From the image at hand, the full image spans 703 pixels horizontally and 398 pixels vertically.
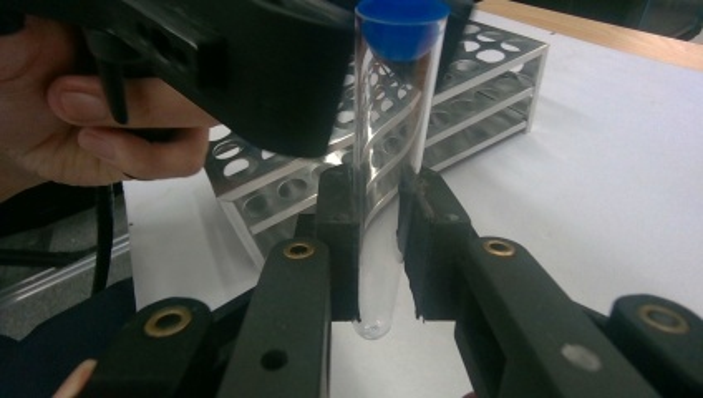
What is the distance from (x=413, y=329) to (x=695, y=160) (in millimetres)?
234

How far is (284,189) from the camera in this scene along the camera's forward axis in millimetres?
230

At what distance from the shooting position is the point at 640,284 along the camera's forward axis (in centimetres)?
19.3

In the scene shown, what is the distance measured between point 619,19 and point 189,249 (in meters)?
1.536

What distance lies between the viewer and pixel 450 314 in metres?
0.084

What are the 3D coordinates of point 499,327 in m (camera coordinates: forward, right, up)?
(0.059, 0.024, -0.021)

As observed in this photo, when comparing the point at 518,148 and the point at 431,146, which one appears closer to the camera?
the point at 431,146

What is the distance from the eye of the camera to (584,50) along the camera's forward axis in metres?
0.381

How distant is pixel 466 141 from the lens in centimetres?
27.2

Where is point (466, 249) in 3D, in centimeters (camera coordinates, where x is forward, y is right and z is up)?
(7.5, 2.4, -1.1)

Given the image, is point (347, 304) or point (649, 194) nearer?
point (347, 304)

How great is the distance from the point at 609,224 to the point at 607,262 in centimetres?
3.1

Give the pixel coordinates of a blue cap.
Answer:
(402,33)

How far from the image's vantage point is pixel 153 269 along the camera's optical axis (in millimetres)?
256

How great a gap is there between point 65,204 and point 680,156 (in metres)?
1.638

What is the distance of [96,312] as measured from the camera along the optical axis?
0.298m

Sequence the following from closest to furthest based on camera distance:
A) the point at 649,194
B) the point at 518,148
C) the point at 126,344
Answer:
the point at 126,344
the point at 649,194
the point at 518,148

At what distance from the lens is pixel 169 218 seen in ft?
0.957
